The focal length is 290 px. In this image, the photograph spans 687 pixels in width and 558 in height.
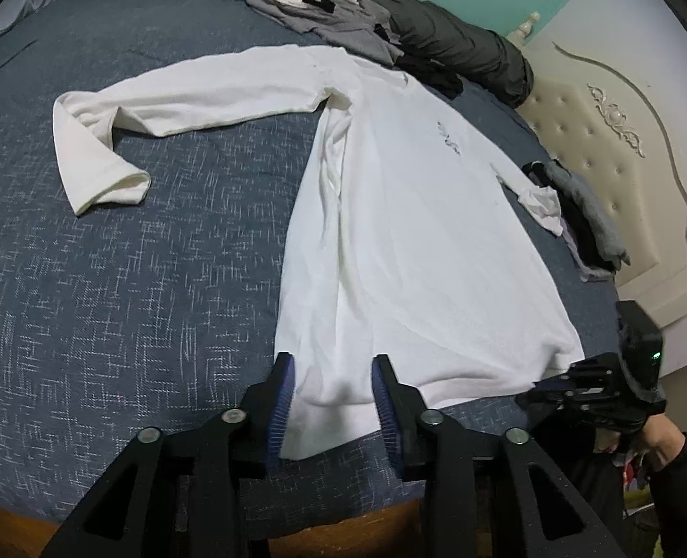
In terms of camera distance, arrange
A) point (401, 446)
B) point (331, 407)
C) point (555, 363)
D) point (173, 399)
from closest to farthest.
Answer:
point (401, 446), point (173, 399), point (331, 407), point (555, 363)

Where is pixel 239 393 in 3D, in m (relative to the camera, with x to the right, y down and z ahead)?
(-0.061, 0.068, 0.154)

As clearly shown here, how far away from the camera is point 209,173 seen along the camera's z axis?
222 mm

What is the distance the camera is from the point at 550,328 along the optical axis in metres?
0.34

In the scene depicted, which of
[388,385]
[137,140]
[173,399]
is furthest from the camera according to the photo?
[137,140]

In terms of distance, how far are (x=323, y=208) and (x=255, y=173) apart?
7.3cm

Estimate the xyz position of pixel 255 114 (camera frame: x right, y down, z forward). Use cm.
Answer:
(-9.6, -18.2, 27.2)

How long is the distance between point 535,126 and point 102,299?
143.0 centimetres

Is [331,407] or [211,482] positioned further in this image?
[331,407]

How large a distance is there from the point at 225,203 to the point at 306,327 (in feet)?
0.40

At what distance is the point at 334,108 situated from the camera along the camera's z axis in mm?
329

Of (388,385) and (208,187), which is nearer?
(388,385)

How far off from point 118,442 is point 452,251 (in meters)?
0.34

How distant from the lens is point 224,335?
16.6cm

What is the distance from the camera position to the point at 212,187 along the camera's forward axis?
0.713ft

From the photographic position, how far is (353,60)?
46.5 centimetres

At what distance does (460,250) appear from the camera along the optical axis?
317 mm

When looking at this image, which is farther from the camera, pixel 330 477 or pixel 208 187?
pixel 208 187

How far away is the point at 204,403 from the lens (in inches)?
5.61

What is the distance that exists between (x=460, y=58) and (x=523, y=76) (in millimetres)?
323

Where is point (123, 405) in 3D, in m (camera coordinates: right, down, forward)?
(-0.124, 0.072, 0.117)

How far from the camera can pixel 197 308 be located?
166 millimetres
